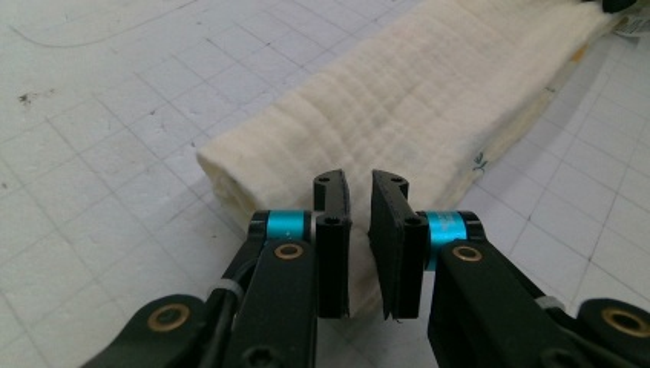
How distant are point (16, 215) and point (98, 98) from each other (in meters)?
0.056

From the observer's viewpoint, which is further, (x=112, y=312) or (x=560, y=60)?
(x=560, y=60)

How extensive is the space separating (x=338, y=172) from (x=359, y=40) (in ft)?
0.353

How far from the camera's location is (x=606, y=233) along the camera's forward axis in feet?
0.416

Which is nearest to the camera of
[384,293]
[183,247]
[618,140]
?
[384,293]

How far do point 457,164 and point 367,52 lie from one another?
0.243ft

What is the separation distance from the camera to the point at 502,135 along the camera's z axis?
0.489 ft

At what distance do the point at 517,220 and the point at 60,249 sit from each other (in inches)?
6.29

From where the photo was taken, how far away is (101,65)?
0.499 feet

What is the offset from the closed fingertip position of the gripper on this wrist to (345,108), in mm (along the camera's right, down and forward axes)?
(-1, -38, 23)

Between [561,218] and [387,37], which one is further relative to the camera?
[387,37]

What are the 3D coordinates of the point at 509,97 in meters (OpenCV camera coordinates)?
(0.088, -0.041, 0.159)

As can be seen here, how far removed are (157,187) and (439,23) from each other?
0.162 m

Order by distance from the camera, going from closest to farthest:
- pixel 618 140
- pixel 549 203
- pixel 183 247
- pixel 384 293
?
pixel 384 293 < pixel 183 247 < pixel 549 203 < pixel 618 140

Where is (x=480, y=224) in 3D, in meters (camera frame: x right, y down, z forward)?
(0.036, 0.010, 0.078)

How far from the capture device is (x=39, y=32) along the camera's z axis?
160mm

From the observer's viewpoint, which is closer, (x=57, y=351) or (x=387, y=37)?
(x=57, y=351)

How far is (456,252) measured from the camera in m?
0.070

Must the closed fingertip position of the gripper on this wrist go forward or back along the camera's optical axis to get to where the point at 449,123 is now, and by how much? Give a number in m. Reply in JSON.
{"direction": "forward", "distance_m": 0.028}

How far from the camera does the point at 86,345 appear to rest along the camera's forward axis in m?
0.092

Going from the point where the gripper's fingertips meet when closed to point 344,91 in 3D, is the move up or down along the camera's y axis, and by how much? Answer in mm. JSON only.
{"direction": "up", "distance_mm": 47}

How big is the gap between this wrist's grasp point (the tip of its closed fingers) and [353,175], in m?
0.011

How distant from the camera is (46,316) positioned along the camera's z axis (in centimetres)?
9.5

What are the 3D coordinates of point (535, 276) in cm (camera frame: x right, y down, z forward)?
(7.3, 3.2, 11.5)

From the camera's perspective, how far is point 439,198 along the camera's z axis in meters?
0.112

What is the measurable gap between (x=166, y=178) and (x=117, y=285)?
0.131 ft

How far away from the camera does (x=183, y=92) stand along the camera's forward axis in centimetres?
14.7
